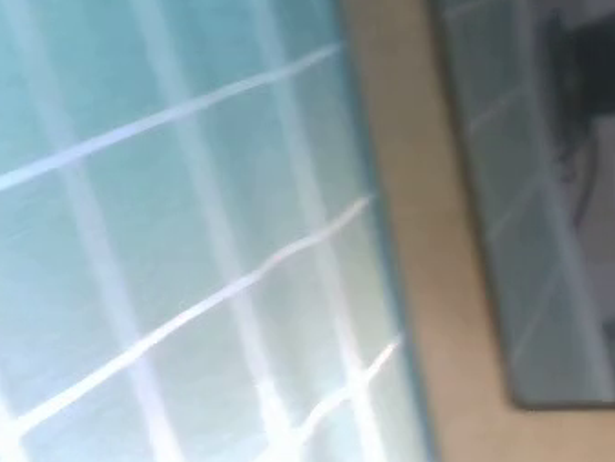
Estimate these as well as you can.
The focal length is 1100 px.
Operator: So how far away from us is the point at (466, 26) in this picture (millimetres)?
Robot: 319 millimetres.
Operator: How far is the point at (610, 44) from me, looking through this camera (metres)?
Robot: 0.295 metres.
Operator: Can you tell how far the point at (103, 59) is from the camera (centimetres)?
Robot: 26.4 centimetres.
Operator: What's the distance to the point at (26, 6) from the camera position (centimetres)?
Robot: 24.7 centimetres.
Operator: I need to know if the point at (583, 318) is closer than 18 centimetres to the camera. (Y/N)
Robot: N.
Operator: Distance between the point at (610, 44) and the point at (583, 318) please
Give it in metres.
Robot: 0.081 metres.
